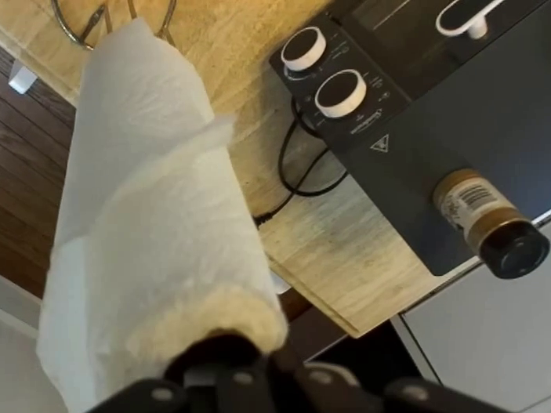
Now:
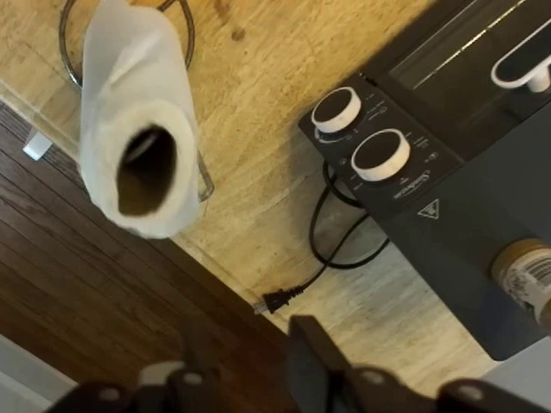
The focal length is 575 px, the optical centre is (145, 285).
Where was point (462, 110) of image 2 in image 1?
[413, 52]
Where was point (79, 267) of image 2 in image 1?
[56, 196]
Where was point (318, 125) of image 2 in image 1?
[287, 63]
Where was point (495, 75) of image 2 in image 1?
[439, 24]
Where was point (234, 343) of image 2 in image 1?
hidden
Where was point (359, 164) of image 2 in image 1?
[321, 102]
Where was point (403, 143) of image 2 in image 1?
[360, 82]
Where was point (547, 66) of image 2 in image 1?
[484, 15]
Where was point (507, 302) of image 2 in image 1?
[445, 225]
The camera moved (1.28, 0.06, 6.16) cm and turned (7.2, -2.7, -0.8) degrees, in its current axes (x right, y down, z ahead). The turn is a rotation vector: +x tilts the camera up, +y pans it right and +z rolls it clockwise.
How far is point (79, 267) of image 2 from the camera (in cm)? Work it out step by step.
In image 1: (56, 196)
Lens distortion: small
Corrected for the turn = (56, 196) rotated by (-7.2, 2.7, 0.8) degrees = (85, 268)
Shift in x = 85 - 79 = 6 px, too small to triangulate
Depth by eye: about 179.6 cm
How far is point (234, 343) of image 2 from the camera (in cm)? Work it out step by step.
In image 1: hidden, so can't triangulate
Depth by eye: about 202.0 cm
